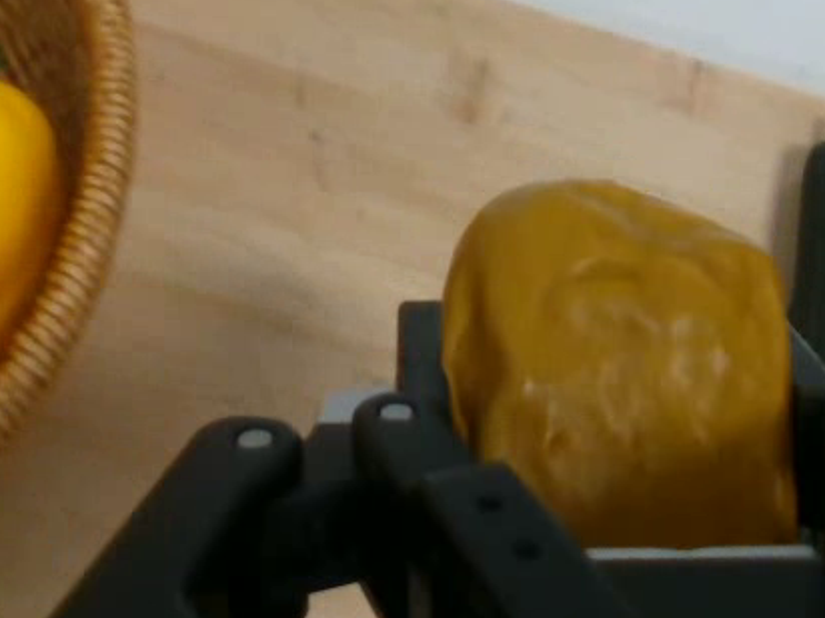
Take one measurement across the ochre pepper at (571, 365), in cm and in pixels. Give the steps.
True size ≈ 4.5 cm
Endpoints: (445, 371), (789, 357)
Size in pixels = √((789 − 445)² + (371 − 357)²) = 344 px
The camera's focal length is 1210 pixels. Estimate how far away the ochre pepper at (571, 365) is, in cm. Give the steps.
Depth = focal length × true size ÷ size in pixels = 1210 × 4.5 ÷ 344 = 15.8 cm
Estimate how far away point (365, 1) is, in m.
0.368
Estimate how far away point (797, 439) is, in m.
0.156
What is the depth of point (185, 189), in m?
0.341
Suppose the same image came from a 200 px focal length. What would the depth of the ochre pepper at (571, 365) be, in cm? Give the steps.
Depth = focal length × true size ÷ size in pixels = 200 × 4.5 ÷ 344 = 2.6 cm
